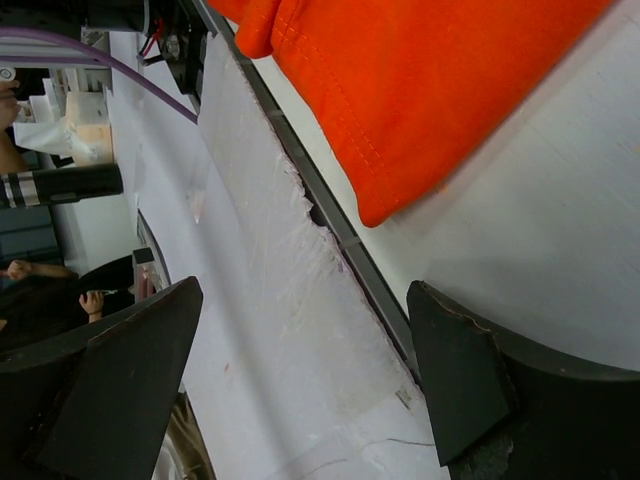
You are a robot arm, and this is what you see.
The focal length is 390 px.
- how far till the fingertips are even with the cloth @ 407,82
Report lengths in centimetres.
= 4.5
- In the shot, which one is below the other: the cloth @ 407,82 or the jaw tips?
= the jaw tips
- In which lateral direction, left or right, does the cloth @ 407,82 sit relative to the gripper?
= right
